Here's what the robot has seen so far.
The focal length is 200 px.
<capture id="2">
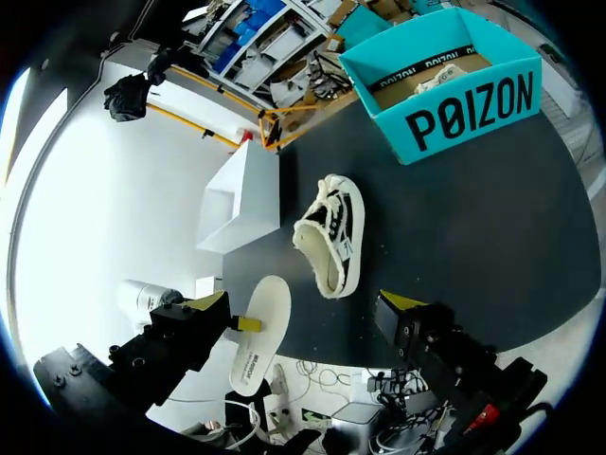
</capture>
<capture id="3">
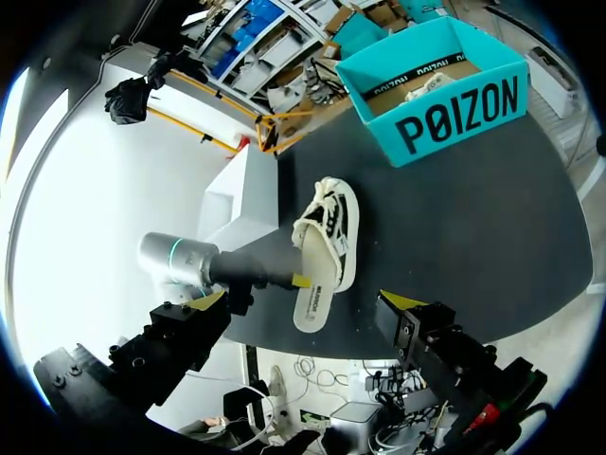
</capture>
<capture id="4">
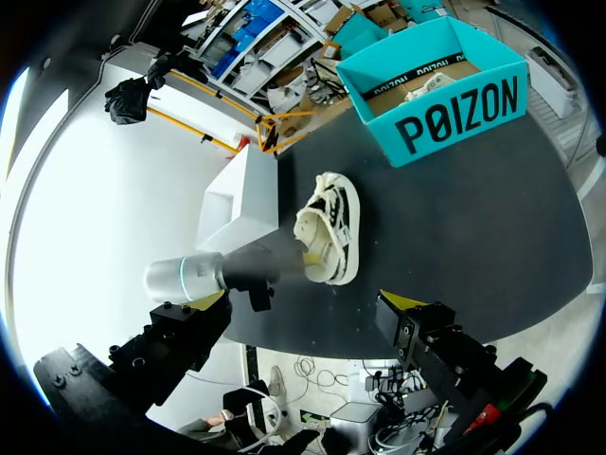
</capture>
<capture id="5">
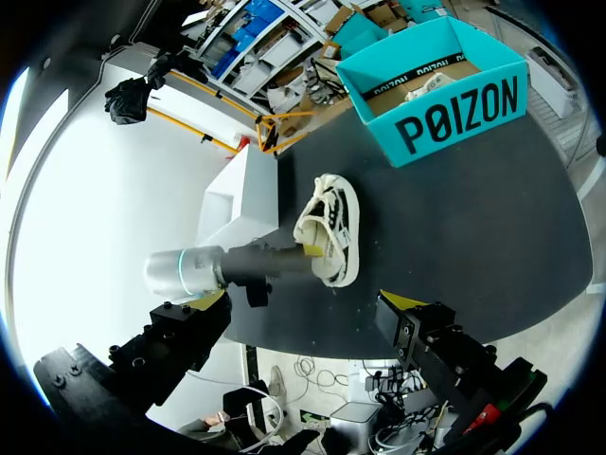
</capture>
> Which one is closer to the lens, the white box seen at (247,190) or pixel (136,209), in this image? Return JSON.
{"value": "white box seen at (247,190)"}
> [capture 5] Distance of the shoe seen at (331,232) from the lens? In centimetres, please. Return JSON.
{"value_cm": 37.9}
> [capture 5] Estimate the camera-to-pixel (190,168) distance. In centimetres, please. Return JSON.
{"value_cm": 173.3}
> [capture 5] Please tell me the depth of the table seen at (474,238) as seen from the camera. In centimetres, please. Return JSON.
{"value_cm": 25.6}
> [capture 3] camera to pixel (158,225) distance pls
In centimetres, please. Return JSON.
{"value_cm": 137.6}
